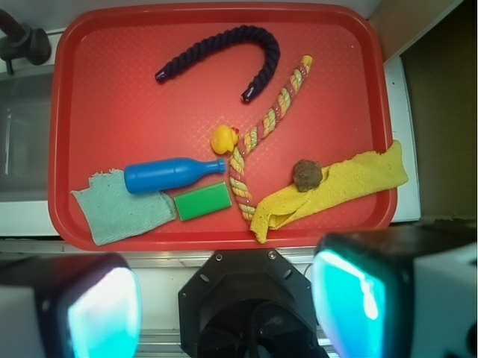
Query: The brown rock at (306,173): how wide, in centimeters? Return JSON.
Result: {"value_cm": 3.4}
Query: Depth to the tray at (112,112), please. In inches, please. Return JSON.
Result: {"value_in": 11.7}
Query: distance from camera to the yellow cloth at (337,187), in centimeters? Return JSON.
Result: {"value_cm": 28.6}
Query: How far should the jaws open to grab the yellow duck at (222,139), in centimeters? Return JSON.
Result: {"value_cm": 2.9}
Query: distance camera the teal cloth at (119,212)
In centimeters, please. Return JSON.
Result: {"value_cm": 28.1}
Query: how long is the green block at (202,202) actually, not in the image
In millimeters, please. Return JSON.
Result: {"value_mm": 61}
